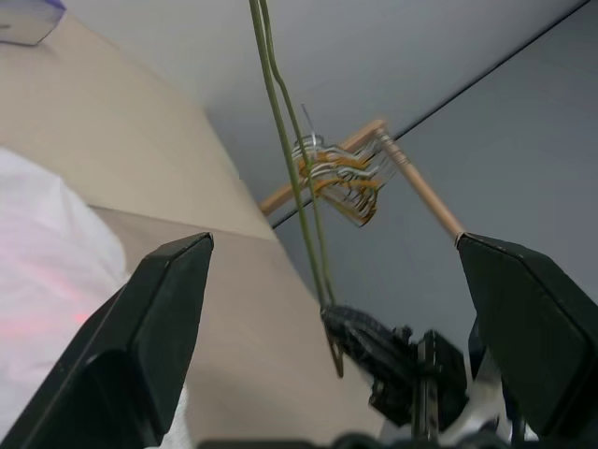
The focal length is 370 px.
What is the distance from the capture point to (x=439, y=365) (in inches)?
8.67

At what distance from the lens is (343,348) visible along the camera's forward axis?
9.35 inches

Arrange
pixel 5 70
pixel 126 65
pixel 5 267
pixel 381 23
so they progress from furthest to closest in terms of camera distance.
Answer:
pixel 381 23 → pixel 126 65 → pixel 5 70 → pixel 5 267

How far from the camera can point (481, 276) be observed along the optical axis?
93mm

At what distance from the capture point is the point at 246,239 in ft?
2.021

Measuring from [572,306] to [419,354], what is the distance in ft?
0.597

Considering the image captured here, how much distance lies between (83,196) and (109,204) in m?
0.029

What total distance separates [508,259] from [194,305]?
74 mm

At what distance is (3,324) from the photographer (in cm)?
18.9

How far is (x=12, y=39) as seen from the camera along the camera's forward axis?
14.49 inches

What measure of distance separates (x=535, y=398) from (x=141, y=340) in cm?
7.7

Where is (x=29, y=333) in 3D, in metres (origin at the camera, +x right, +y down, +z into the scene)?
(-0.149, 0.060, 0.199)

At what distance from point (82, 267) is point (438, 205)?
0.638 metres

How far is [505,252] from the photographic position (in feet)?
0.270

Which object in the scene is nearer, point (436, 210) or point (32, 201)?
point (32, 201)

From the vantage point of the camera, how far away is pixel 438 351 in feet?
0.751

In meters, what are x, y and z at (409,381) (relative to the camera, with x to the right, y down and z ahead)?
(0.067, 0.097, 0.226)

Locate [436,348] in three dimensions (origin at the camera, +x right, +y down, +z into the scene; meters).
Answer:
(0.086, 0.078, 0.231)

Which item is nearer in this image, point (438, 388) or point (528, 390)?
point (528, 390)

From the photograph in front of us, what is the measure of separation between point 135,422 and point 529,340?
0.255 ft

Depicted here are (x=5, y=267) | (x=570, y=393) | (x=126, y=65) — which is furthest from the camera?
(x=126, y=65)

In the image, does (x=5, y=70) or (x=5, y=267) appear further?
(x=5, y=70)

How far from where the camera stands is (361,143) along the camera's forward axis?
0.794m
